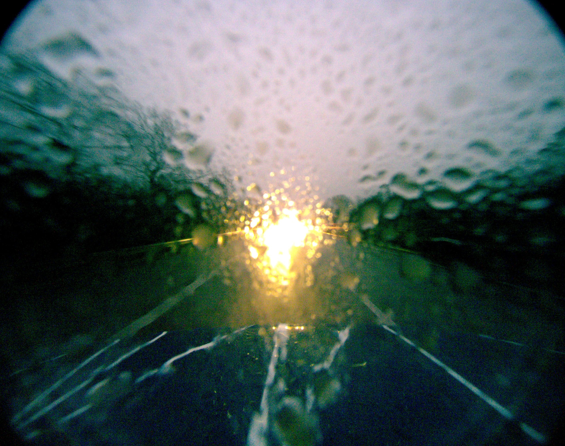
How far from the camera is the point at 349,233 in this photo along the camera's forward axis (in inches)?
871

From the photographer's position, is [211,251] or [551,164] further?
[551,164]

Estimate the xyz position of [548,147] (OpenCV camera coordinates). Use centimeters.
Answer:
(5625, -1643, 4214)

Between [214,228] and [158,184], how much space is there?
20.4 meters

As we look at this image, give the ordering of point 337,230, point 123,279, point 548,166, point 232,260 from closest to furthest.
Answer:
1. point 123,279
2. point 232,260
3. point 337,230
4. point 548,166

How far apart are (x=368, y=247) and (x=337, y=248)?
1827mm

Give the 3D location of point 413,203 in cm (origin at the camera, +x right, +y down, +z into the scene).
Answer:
(3722, -627, 5675)

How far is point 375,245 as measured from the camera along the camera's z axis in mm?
12896

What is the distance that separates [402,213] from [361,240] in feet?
189

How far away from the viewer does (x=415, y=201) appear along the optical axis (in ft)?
188

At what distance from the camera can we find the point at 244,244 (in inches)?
662

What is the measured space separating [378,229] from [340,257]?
888 cm

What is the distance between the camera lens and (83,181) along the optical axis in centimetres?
2267

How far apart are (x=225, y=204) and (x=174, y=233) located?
4841 centimetres

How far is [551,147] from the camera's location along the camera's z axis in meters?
42.1

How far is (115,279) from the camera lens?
665cm

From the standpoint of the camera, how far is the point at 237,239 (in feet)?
77.3

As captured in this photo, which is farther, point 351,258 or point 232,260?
point 232,260

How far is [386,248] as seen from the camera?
11706 millimetres

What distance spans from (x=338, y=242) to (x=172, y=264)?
39.6 ft

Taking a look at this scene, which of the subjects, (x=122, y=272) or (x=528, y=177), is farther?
(x=528, y=177)

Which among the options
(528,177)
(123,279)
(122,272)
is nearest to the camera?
(123,279)

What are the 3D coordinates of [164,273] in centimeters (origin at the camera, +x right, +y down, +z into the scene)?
(-439, 178, 732)
